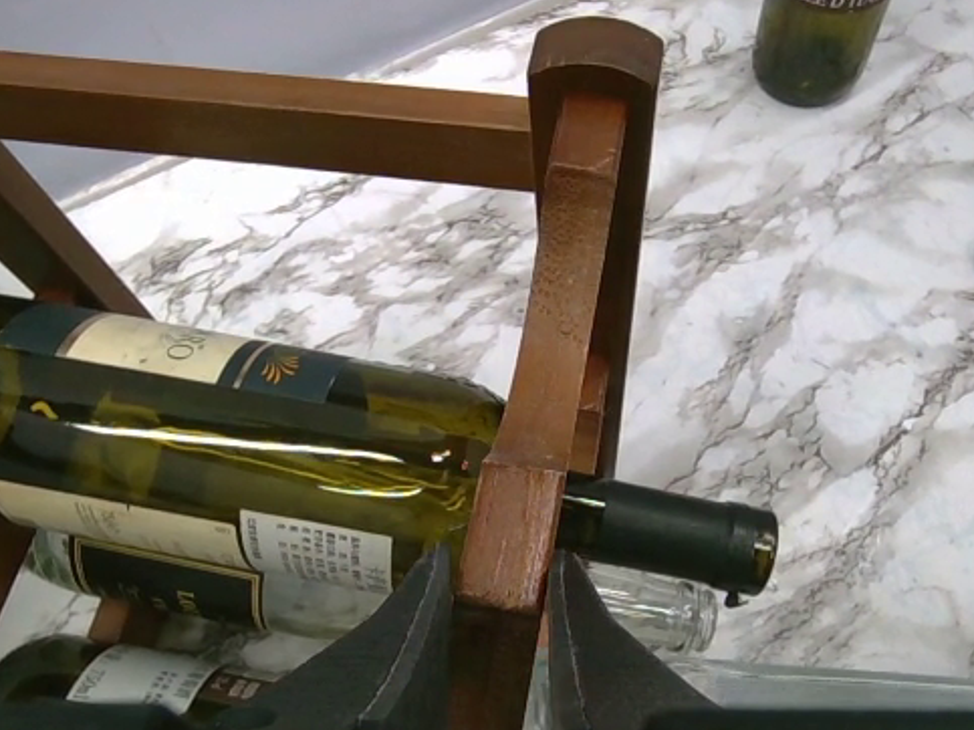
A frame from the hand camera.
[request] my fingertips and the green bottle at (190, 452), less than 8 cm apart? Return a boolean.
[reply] False
